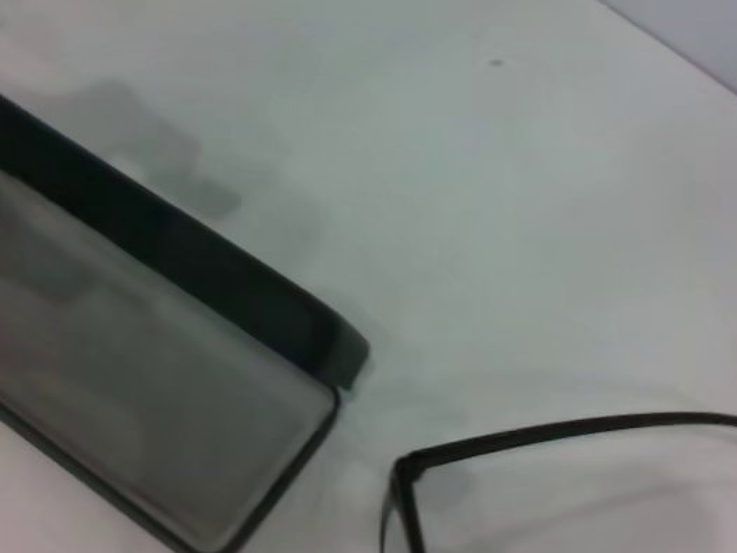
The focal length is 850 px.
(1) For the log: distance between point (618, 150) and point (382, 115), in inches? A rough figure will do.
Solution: The distance is about 4 in.
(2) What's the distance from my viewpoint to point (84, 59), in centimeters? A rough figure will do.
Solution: Around 34 cm.
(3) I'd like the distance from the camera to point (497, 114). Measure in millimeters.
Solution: Its depth is about 355 mm.
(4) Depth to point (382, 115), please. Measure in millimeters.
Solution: Its depth is about 346 mm.
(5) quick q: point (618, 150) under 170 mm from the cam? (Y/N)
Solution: N.
